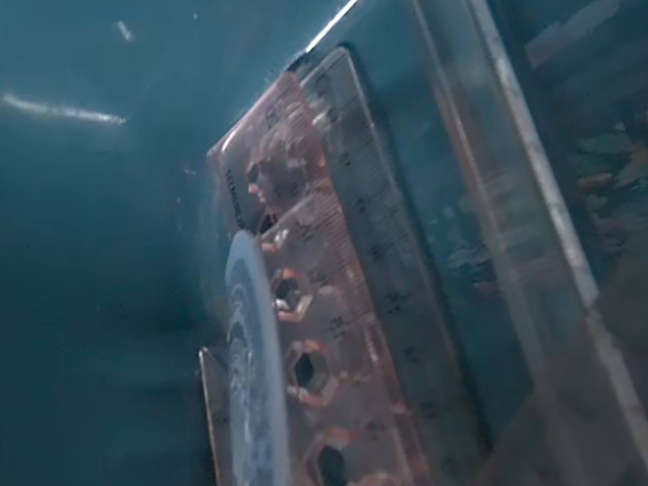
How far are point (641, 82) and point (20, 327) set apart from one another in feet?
0.36

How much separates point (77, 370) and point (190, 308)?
3.1 cm

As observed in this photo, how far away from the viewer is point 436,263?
12.9cm

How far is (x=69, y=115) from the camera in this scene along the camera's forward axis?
0.13 meters

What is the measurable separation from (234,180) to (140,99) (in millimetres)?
31

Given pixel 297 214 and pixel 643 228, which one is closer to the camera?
pixel 643 228

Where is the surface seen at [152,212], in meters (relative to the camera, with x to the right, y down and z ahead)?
(-0.039, -0.006, 0.148)

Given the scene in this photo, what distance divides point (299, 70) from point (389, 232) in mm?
45

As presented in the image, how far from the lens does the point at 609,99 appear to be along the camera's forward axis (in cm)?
11.4

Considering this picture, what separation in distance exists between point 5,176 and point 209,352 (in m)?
0.06

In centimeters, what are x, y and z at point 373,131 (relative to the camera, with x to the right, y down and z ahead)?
(0.9, -2.0, 14.3)

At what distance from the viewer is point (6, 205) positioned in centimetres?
12.3

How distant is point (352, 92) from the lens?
0.15 m

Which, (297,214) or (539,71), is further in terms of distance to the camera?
(297,214)

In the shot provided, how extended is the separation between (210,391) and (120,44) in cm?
6.9

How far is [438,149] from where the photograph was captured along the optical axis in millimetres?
133

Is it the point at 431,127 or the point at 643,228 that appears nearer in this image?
the point at 643,228

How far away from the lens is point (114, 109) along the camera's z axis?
0.14 meters

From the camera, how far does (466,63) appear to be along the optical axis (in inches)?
5.16

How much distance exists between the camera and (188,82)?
0.15 m

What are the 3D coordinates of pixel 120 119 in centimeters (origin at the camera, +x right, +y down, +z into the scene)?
(-4.5, -2.5, 14.2)
